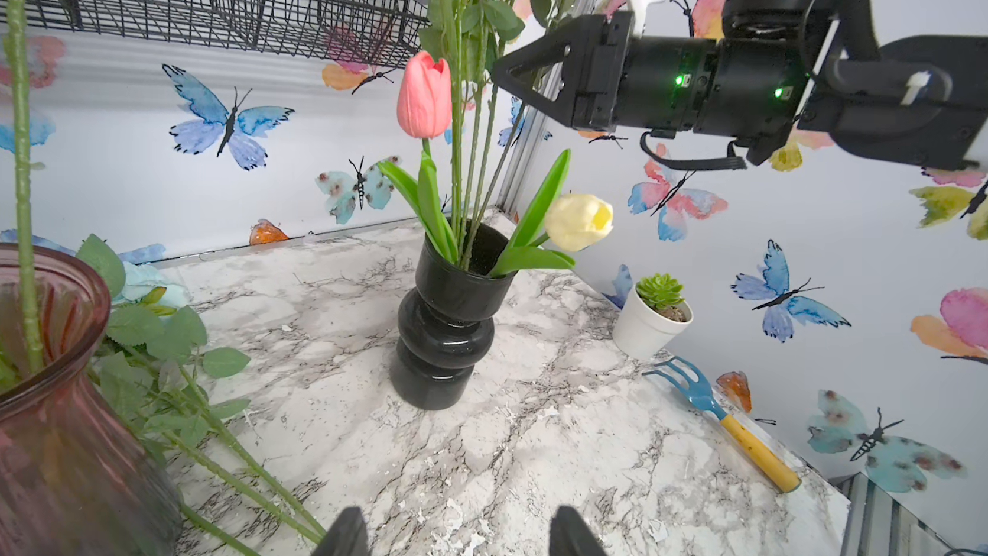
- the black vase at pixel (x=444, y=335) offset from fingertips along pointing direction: 271mm
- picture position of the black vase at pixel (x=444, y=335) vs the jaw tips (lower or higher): higher
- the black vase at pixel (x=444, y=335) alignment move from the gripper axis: left: 7mm, down: 121mm
